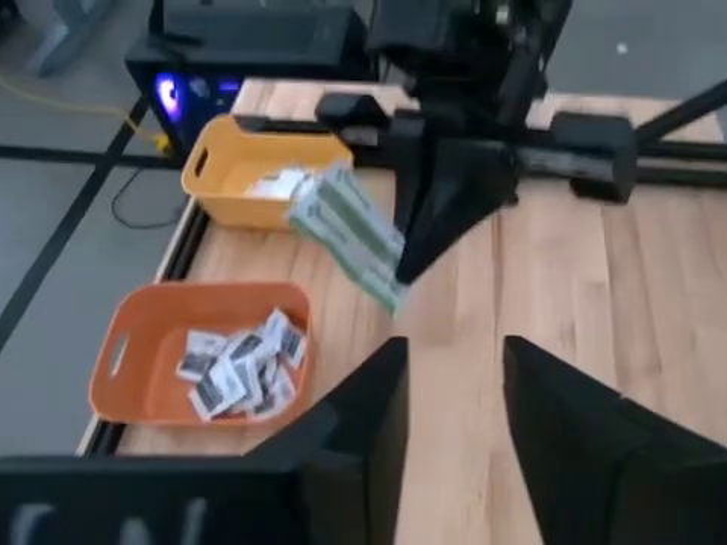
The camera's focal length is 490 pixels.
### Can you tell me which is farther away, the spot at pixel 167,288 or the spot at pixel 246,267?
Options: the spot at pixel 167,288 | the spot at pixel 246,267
the spot at pixel 246,267

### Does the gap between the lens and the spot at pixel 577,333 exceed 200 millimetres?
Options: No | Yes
Yes

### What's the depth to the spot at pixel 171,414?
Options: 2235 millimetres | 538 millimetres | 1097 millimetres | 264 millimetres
538 millimetres

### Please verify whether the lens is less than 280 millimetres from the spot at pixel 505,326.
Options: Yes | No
No

